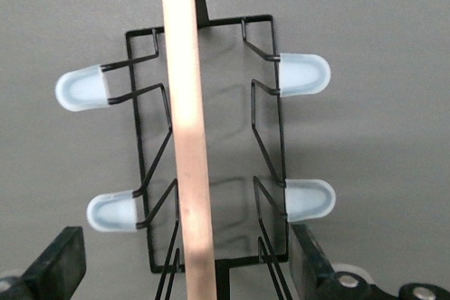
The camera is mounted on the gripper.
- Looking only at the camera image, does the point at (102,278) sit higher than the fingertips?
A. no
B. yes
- A.
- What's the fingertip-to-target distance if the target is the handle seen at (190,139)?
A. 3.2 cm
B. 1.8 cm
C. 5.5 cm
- C.
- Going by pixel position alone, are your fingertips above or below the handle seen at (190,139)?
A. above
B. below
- B.
